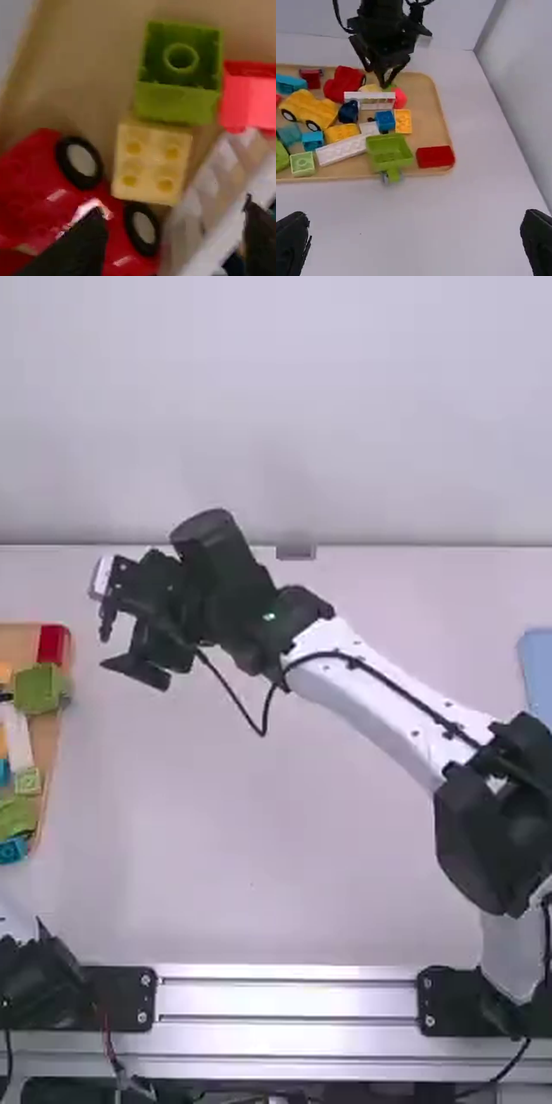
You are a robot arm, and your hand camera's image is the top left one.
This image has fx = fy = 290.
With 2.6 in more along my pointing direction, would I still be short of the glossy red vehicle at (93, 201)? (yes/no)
No.
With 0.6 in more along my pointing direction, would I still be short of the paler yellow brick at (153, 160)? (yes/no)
Yes.
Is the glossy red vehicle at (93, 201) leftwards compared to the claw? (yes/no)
Yes.
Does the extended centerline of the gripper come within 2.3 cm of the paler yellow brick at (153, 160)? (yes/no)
Yes.
